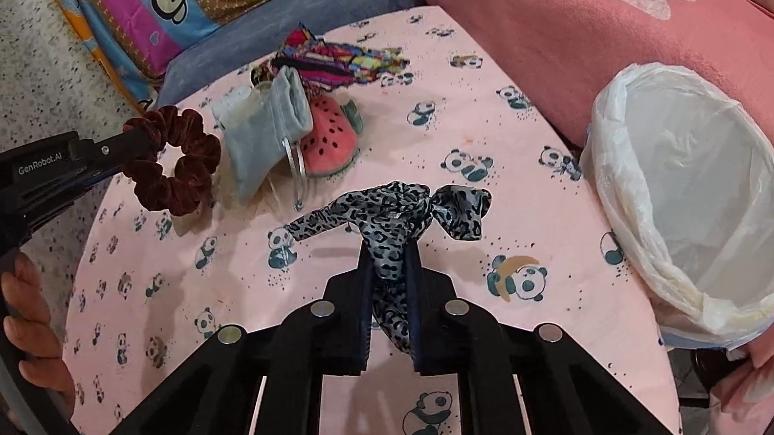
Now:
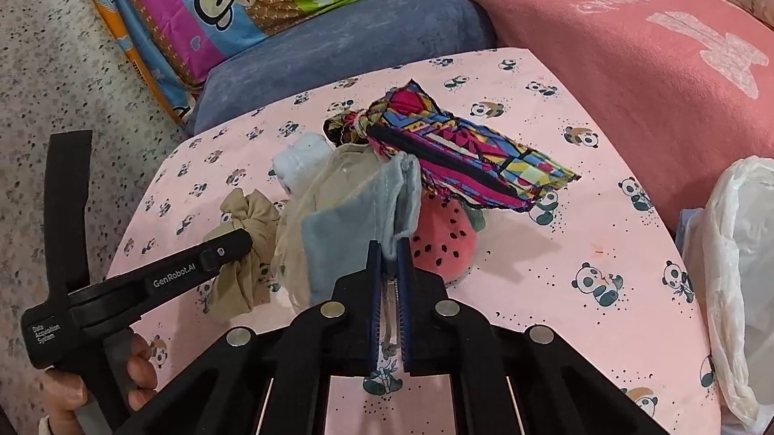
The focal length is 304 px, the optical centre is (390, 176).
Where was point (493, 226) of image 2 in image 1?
[376, 129]
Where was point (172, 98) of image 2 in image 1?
[136, 92]
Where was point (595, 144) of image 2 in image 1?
[478, 65]
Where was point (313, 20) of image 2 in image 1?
[260, 7]
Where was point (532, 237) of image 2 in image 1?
[408, 134]
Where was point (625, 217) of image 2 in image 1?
[500, 114]
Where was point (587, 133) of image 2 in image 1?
[473, 58]
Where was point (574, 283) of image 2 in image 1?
[443, 165]
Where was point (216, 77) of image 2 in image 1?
[174, 68]
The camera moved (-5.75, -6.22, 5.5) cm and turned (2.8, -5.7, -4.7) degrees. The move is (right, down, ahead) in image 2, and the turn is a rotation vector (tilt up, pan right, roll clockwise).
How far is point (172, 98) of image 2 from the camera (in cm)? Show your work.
Match in image 1: (136, 92)
Lens distortion: too large to triangulate
Depth by eye ≈ 76.9 cm
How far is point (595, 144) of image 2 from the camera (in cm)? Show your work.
Match in image 1: (478, 65)
Lens distortion: too large to triangulate
Depth by eye ≈ 23.0 cm
